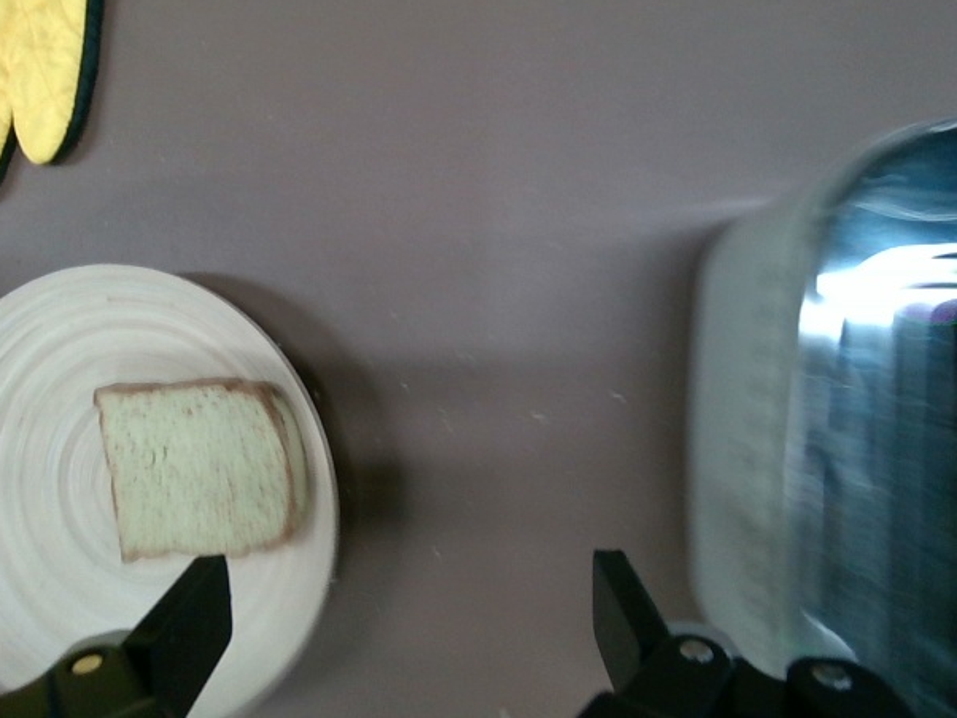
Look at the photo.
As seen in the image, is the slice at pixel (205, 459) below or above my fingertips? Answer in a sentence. The slice at pixel (205, 459) appears above the fingertips in the image.
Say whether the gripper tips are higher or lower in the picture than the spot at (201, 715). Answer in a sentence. The gripper tips are higher in the picture.
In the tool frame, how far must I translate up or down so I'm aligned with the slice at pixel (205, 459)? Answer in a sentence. In the end effector's frame, the vertical correction needed to align with the slice at pixel (205, 459) is 4.2 centimeters down.
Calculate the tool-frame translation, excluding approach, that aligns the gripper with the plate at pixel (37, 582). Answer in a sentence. Move 27.6 centimeters to the left and 14.0 centimeters down.
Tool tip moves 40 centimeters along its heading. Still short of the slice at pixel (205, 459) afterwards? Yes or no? No.
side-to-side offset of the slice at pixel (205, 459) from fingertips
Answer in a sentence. It's 14.2 centimeters to the left.
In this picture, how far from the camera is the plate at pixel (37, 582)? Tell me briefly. Close to 42.5 centimeters.
